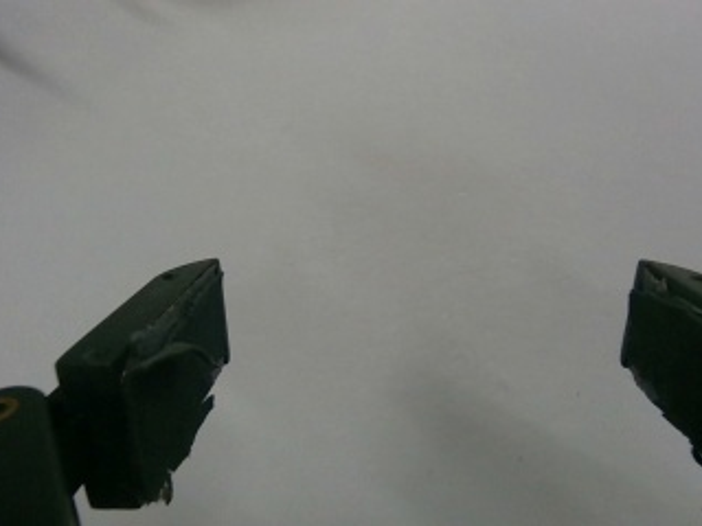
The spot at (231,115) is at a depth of 20.9 centimetres.
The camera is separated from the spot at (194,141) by 20.3 centimetres.
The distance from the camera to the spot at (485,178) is 18.3 centimetres.
